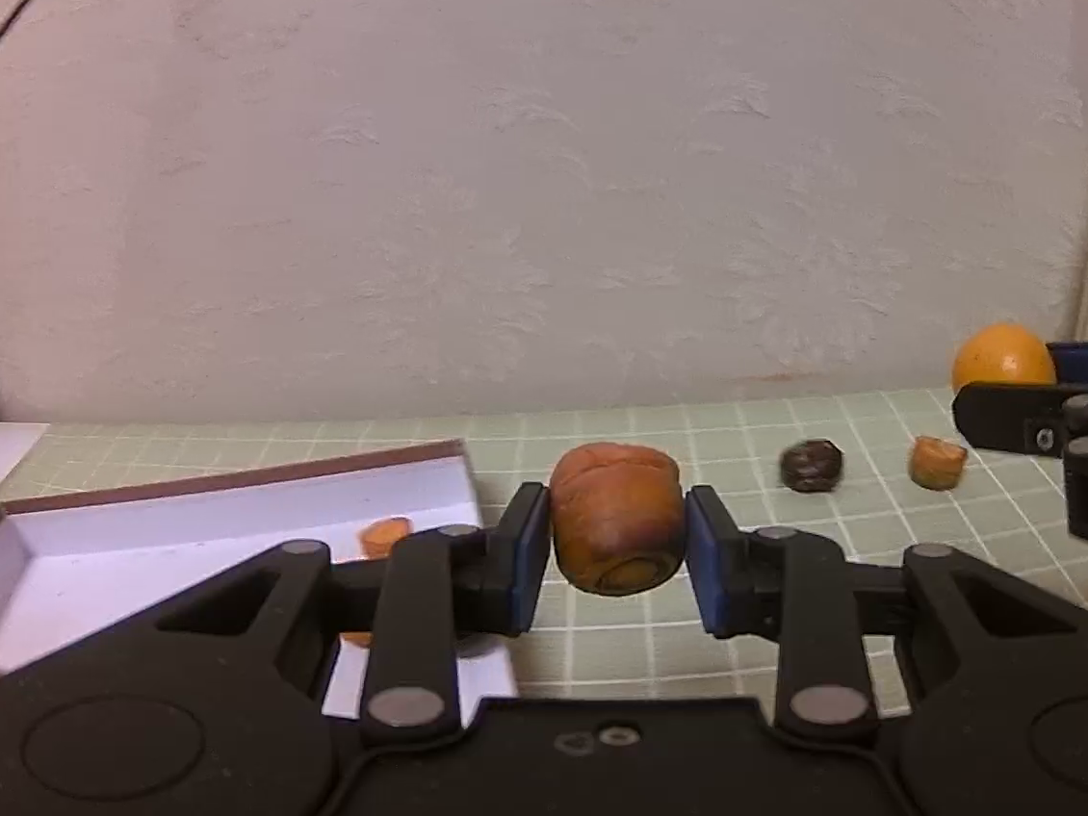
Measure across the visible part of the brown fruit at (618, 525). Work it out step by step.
Physical span ≈ 3.3 cm
Opposite edges: (612, 443), (625, 596)
Span in pixels = √((625 - 612)² + (596 - 443)²) = 154 px
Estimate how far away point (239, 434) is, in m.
0.493
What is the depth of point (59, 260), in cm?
47.7
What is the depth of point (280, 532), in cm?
38.5
